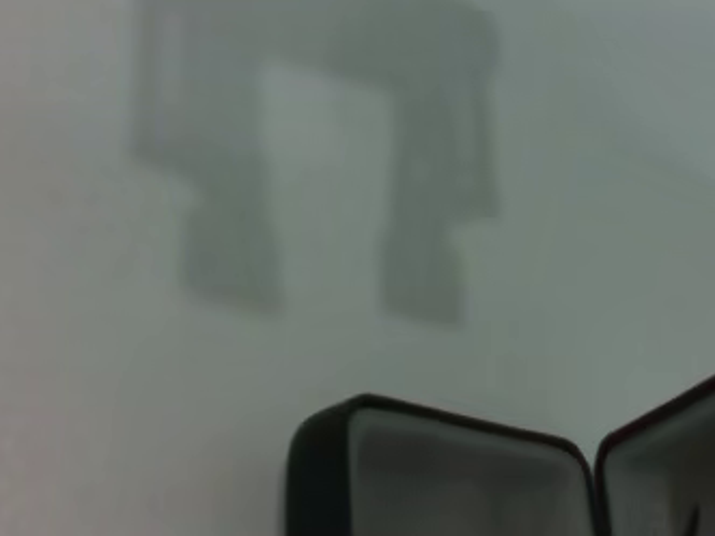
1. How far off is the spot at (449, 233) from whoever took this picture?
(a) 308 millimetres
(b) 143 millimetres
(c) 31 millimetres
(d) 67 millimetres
a
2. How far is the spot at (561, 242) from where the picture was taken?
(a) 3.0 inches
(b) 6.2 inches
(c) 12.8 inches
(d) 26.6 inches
c
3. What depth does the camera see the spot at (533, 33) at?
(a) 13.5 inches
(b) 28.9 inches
a
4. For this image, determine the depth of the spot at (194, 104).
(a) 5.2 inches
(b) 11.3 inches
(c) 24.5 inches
b
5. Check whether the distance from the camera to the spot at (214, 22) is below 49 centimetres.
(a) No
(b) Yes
b
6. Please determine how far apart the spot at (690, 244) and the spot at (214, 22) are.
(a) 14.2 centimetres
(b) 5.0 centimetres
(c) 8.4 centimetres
a
